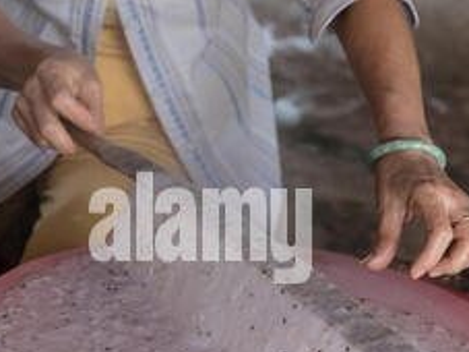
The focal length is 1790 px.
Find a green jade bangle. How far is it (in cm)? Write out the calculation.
Pixel: (410, 148)
Edges: (372, 150), (445, 154)
Span in the image = sqrt((445 - 372)^2 + (154 - 150)^2) = 73 px
Actual span: about 7.0 cm
Distance = focal length * actual span / span in the image = 1790 * 7.0 / 73 = 171.6 cm
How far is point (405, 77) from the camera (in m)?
1.831
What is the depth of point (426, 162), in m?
1.712
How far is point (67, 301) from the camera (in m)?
1.742
